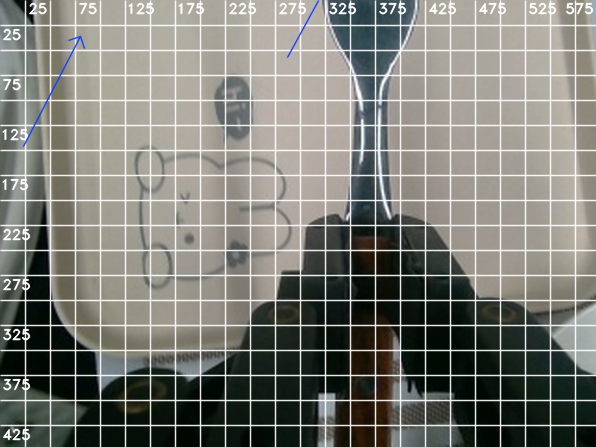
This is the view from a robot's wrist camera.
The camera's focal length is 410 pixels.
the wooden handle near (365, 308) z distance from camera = 0.09 m
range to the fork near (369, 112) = 0.10 m
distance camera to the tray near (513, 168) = 0.20 m
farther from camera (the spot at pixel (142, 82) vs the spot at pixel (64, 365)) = The spot at pixel (64, 365)
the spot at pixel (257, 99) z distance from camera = 0.20 m
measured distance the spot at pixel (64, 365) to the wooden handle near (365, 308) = 0.27 m
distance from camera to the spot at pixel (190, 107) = 0.21 m
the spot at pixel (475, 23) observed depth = 0.20 m
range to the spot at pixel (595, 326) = 0.16 m
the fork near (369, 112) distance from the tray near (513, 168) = 0.14 m
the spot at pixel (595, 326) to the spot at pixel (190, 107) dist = 0.21 m
